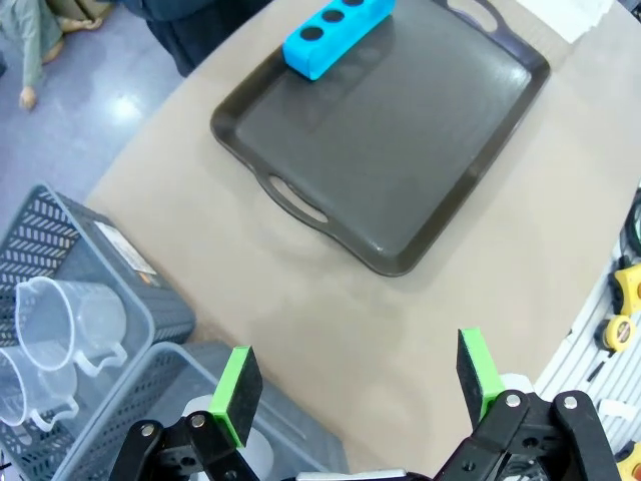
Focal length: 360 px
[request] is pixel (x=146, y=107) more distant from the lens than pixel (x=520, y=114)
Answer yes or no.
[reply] yes
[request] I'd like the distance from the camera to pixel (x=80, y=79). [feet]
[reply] about 4.8 ft
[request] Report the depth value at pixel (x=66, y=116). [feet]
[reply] about 4.7 ft
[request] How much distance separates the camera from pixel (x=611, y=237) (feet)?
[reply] about 1.3 ft
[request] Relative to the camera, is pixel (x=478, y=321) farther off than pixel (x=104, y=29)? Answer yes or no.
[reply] no
